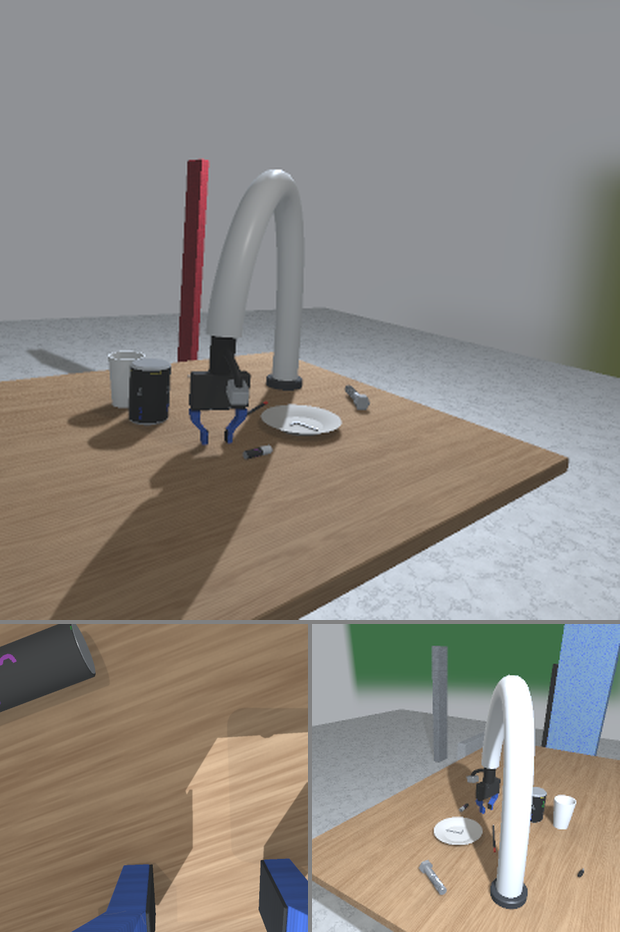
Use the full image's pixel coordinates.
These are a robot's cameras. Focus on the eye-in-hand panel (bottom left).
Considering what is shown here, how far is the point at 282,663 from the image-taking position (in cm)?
9.5

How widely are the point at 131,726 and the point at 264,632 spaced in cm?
4.4

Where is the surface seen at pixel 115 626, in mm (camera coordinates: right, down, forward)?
(-10, -40, 93)

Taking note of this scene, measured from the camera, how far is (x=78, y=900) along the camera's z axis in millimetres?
116

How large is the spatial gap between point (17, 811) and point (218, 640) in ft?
0.252

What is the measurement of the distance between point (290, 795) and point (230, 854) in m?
0.026

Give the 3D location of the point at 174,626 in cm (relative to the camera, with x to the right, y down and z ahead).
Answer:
(0.5, -4.0, 9.3)

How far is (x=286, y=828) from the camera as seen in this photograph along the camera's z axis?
108 mm

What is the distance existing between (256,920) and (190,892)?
0.082 feet

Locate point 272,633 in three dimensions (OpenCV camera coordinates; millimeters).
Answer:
(32, -39, 93)

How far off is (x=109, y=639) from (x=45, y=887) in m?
0.079

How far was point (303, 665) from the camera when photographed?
0.311 feet

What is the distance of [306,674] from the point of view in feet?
0.313

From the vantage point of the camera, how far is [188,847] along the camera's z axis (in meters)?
0.110

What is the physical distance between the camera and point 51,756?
10.3 cm

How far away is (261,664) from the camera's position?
0.312 feet

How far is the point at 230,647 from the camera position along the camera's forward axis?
94 millimetres
